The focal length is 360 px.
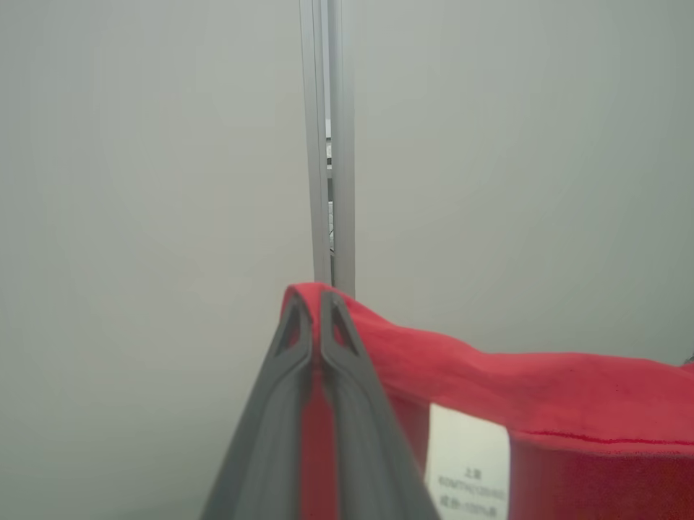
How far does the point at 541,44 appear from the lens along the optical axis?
61.0cm

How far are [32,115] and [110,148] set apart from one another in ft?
0.324

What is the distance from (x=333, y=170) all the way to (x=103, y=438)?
58.9 centimetres

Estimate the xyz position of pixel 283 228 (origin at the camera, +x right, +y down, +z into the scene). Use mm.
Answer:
(-100, -49, 561)

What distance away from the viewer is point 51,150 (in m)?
0.428

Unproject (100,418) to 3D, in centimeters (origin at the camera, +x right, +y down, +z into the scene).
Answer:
(-40.5, 26.2, 55.4)

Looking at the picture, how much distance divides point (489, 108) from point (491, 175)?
0.116 m

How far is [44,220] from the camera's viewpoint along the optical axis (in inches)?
17.64

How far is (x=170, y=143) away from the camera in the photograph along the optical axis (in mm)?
474

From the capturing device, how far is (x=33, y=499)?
21.92 inches

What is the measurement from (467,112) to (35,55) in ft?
2.048

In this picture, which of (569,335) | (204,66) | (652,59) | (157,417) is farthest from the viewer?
(569,335)

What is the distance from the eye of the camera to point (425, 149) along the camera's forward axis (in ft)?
1.983

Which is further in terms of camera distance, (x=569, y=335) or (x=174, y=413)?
(x=569, y=335)

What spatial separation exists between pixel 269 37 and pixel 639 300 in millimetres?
984

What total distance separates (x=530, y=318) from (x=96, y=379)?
2.724 feet

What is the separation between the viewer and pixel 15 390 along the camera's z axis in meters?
0.497

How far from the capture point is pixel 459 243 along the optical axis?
0.678 meters

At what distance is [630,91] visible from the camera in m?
0.691

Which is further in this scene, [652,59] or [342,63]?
[652,59]

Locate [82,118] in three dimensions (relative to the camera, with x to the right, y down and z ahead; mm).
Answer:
(-345, -184, 430)

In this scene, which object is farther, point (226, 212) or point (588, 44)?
point (588, 44)

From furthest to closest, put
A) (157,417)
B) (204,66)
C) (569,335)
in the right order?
(569,335), (157,417), (204,66)
